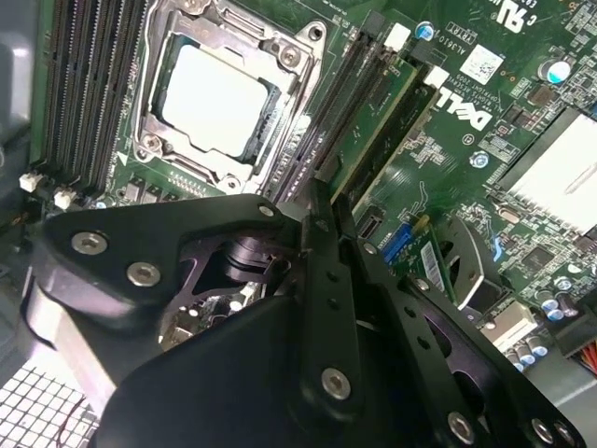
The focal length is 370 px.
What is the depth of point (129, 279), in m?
0.07
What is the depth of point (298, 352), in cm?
7.0
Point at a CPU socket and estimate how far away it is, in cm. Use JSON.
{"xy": [229, 81], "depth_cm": 16.4}
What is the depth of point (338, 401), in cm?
6.2
